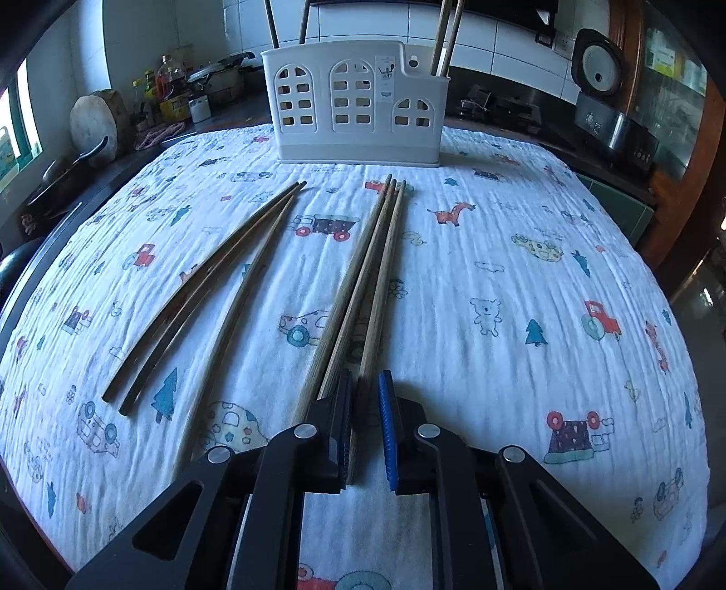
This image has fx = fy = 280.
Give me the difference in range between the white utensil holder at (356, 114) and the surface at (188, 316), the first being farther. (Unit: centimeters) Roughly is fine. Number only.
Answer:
8
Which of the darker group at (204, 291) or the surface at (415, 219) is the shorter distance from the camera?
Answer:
darker group at (204, 291)
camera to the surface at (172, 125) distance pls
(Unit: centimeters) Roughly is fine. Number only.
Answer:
56
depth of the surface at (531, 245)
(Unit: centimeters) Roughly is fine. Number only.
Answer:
19
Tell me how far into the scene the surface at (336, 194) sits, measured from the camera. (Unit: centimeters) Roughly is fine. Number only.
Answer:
23
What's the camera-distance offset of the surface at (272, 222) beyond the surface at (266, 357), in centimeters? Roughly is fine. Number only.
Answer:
7
